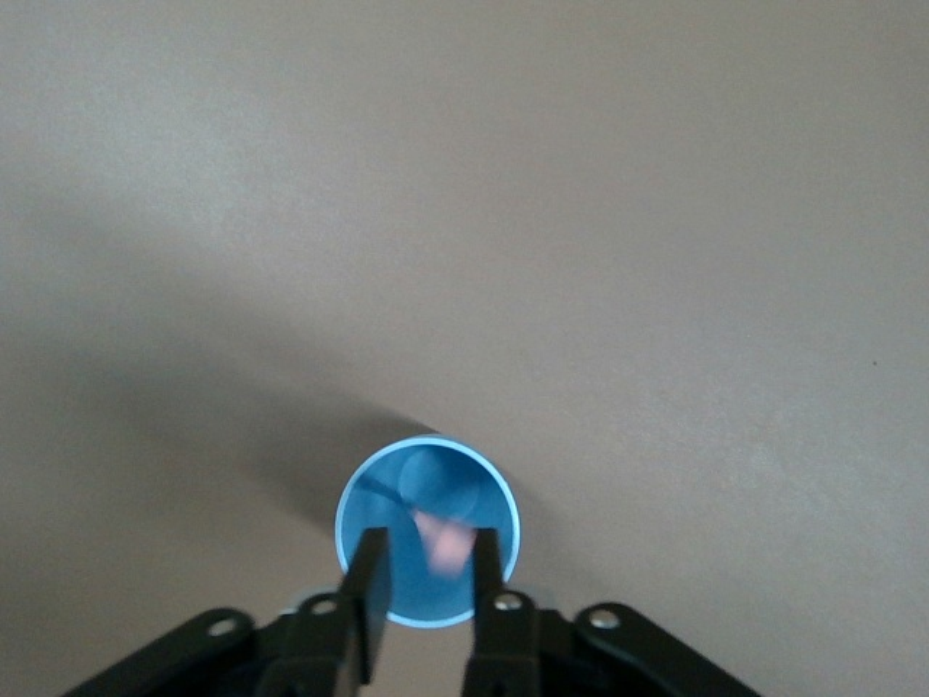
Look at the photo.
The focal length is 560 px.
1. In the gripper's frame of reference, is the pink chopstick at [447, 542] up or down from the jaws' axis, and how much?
Down 0.07 m
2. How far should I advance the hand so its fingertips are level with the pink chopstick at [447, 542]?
0.15 m
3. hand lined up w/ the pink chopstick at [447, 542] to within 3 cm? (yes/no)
No
